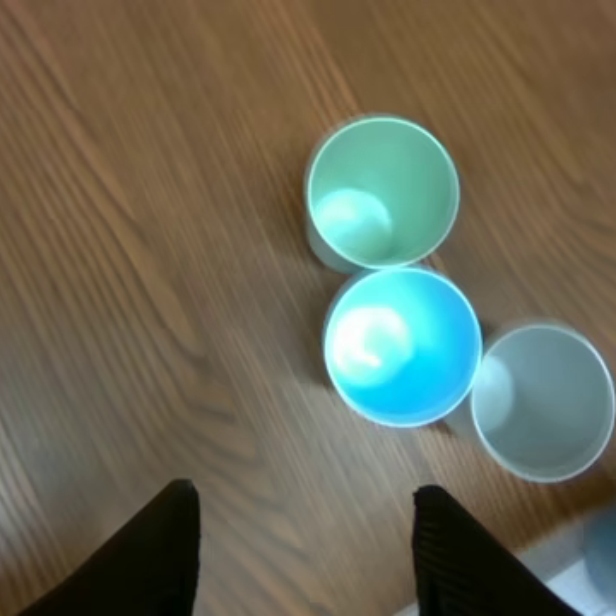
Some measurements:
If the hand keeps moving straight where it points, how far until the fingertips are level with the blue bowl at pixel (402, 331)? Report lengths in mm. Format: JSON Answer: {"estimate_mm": 225}
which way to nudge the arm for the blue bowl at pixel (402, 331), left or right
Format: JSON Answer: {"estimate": "right"}
